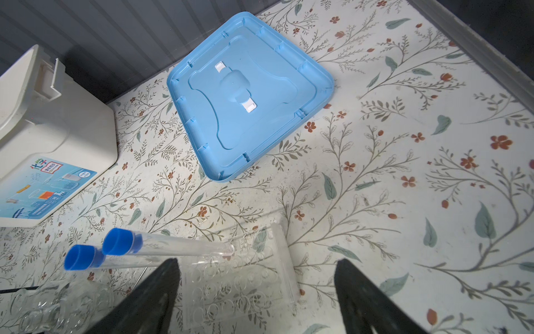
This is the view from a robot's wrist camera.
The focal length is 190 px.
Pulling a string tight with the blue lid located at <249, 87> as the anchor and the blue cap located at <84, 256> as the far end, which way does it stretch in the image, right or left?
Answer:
Left
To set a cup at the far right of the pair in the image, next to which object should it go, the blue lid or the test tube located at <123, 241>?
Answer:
The blue lid
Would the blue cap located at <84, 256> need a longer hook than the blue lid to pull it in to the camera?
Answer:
No
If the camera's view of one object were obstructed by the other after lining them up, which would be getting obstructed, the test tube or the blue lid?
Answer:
The blue lid
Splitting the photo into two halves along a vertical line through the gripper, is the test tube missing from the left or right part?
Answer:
Right
